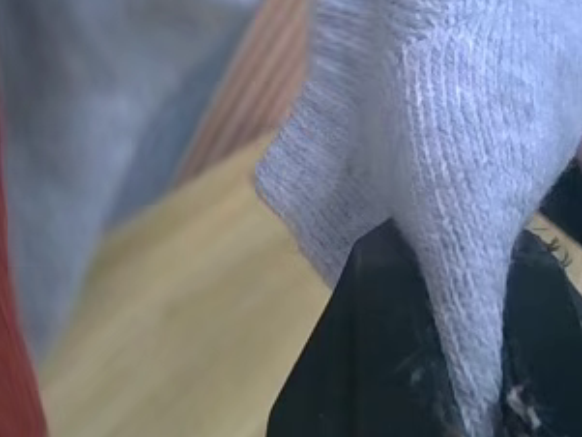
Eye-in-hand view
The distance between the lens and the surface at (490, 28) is 81 mm.
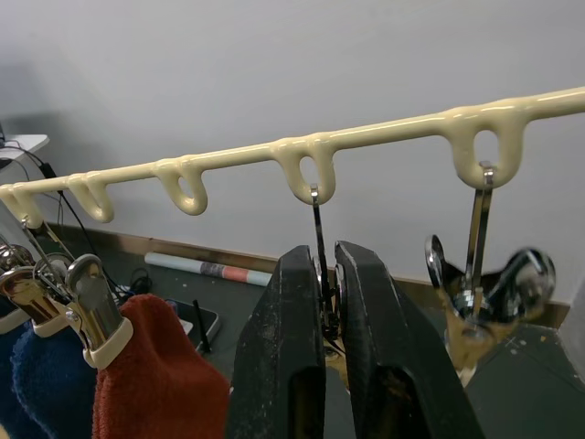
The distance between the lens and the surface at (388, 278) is 78 mm.
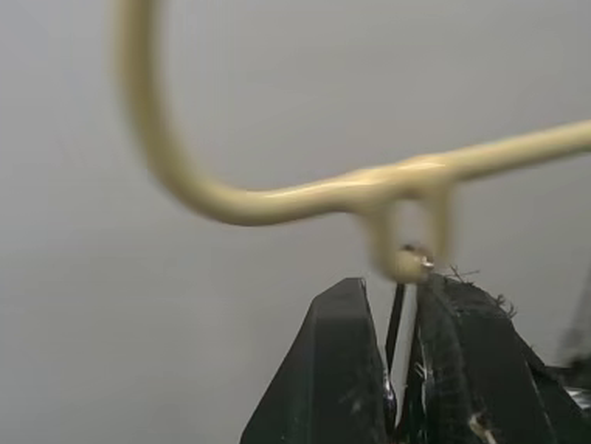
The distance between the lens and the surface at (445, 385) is 73 mm.
